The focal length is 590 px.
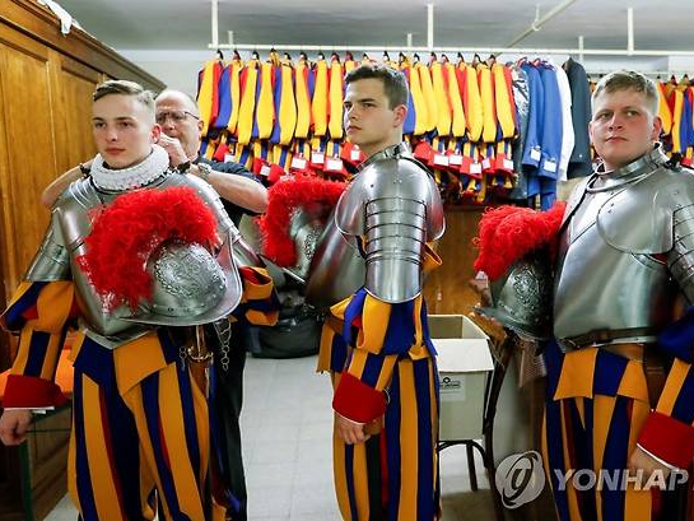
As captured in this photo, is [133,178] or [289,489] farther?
[289,489]

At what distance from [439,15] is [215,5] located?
161cm

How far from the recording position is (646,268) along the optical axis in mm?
1386

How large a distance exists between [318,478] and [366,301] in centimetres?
164

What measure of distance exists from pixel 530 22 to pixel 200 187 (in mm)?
3775

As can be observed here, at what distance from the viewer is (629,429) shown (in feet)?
4.61

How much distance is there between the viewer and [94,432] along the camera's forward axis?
1.45m

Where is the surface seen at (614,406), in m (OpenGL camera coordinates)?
(0.66, -0.36, -1.42)

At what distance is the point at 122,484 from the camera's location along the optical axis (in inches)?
58.9

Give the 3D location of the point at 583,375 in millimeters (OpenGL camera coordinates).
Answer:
(602, -291, -1463)

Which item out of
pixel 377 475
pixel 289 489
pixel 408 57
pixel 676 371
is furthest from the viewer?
pixel 408 57

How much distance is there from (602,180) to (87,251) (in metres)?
1.32

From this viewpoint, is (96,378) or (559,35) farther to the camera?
(559,35)

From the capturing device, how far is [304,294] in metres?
1.74

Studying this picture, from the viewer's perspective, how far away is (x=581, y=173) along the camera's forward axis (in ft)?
13.7

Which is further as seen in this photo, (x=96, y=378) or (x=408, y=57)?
(x=408, y=57)

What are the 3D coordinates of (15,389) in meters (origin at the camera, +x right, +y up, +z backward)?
(-0.84, -0.33, -1.53)

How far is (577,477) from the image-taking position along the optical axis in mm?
1553

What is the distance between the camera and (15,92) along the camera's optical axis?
2468 millimetres

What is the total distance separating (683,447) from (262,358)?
3.71 metres

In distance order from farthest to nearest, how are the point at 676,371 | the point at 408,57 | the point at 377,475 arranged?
the point at 408,57 > the point at 377,475 > the point at 676,371

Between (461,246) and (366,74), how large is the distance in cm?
356

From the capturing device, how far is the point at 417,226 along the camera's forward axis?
4.59 feet
